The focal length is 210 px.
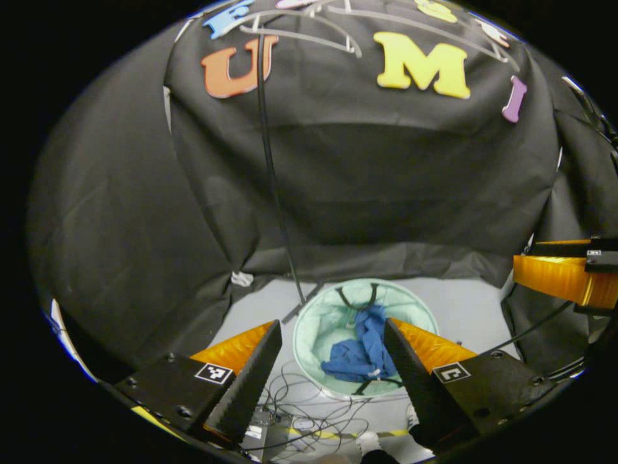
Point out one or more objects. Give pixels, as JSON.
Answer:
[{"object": "hamper", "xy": [311, 322]}]

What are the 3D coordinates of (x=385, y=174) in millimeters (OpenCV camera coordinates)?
(266, -236, 670)

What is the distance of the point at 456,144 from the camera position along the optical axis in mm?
514

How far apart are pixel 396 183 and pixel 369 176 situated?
0.354ft

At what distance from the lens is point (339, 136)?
0.602 metres

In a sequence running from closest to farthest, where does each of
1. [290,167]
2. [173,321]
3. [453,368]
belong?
1. [453,368]
2. [290,167]
3. [173,321]

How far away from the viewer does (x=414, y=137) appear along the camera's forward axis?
21.49 inches

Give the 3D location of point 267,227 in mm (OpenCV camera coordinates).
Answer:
(-201, -27, 979)

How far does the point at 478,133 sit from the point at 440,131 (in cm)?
14.8

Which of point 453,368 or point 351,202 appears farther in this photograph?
point 351,202

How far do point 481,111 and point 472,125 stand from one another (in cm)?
7.5

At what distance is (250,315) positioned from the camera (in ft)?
3.427

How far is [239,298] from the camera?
113.1 cm

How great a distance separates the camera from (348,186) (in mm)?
736

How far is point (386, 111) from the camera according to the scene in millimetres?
508

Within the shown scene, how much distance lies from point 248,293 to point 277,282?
192 millimetres

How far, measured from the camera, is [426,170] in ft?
2.046

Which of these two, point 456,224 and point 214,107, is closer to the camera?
point 214,107
